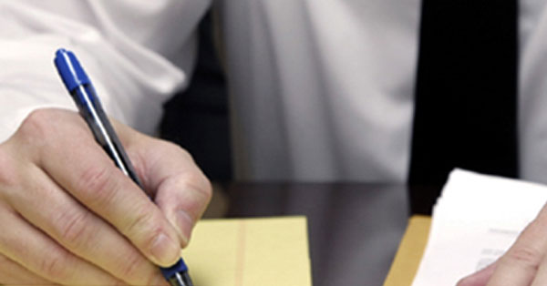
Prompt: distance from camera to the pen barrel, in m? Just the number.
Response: 0.544

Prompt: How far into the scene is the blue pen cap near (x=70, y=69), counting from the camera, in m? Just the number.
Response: 0.536

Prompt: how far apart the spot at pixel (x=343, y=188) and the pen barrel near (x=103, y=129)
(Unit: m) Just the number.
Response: 0.217

